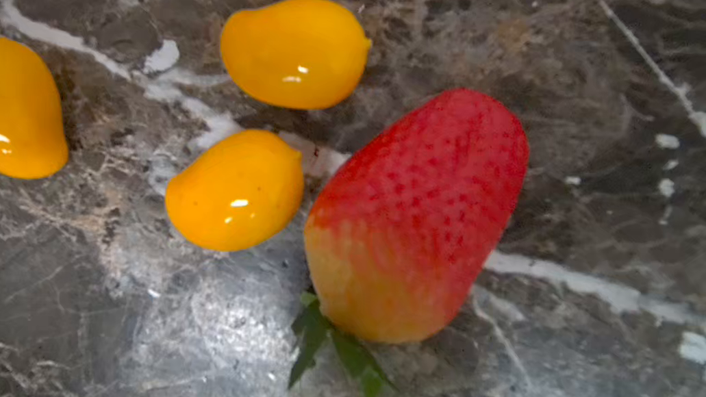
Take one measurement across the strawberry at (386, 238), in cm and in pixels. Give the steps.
Actual span ≈ 3.8 cm
Edges: (317, 198), (469, 287)
Span in pixels = √((469 - 317)² + (287 - 198)²) = 176 px
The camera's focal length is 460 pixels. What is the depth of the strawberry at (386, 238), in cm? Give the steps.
Depth = focal length · actual span / span in pixels = 460 · 3.8 / 176 = 9.9 cm
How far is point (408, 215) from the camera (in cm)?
9.6
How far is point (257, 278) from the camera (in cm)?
13.5
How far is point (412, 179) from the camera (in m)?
0.098
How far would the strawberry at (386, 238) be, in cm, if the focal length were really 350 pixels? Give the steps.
Depth = focal length · actual span / span in pixels = 350 · 3.8 / 176 = 7.6 cm
